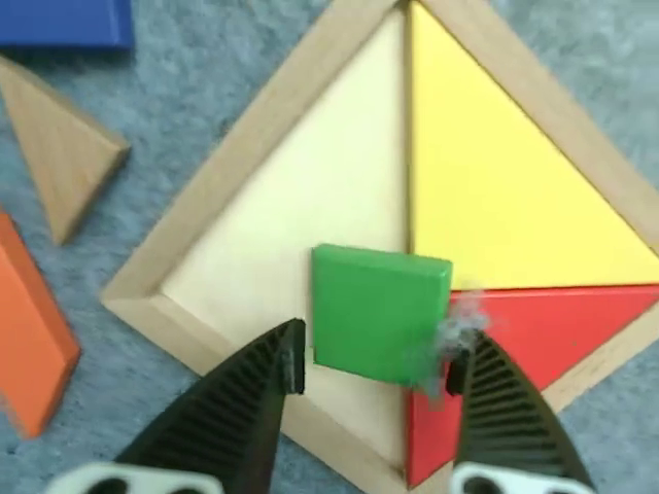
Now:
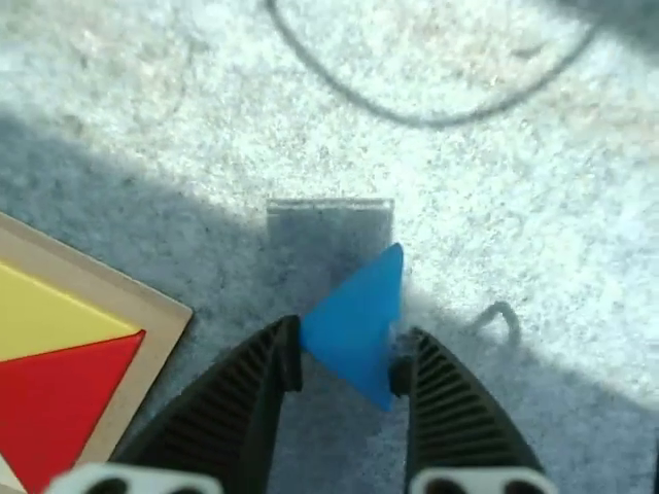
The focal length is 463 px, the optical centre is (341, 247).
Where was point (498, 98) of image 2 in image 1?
out of view
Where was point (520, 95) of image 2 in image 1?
out of view
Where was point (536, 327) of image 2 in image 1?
out of view
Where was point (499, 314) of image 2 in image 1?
out of view
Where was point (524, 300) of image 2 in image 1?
out of view
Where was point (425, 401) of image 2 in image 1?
on the gripper
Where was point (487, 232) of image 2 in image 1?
out of view
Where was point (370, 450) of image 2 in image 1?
out of view
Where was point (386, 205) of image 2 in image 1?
out of view
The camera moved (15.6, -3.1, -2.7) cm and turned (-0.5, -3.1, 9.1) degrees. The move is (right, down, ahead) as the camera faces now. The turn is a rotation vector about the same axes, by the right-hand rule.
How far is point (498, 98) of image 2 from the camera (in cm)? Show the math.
Same point in image 1: out of view, so can't triangulate
Depth by eye ≈ 12.8 cm
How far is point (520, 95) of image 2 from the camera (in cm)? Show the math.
Same point in image 1: out of view, so can't triangulate
Depth by eye ≈ 12.7 cm
